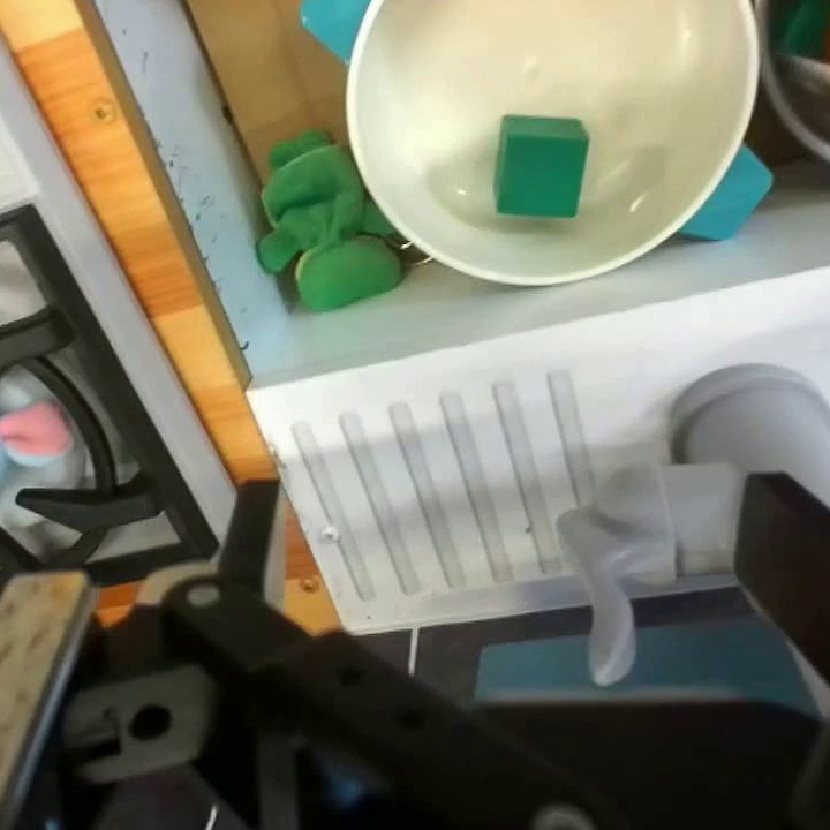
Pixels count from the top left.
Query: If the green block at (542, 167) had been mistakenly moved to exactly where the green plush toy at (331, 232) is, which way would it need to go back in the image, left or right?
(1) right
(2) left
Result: 1
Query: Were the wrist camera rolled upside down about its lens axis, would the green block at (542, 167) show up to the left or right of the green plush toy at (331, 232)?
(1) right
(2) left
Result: 2
